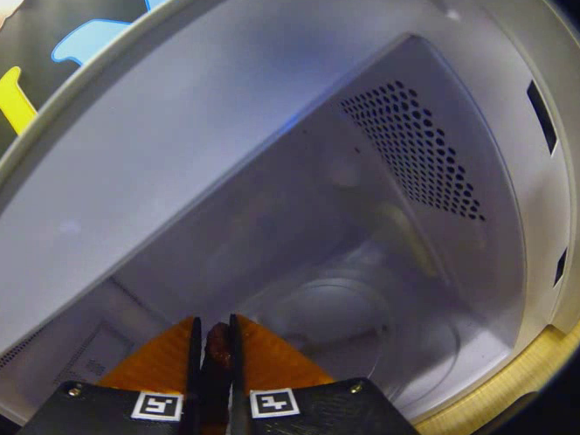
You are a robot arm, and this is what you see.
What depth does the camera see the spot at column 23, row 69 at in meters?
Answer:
about 0.304 metres
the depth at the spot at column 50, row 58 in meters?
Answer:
about 0.313 metres
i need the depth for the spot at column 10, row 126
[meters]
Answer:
about 0.321 metres
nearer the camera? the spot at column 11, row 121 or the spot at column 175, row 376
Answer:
the spot at column 175, row 376
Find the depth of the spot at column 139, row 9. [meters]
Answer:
about 0.331 metres
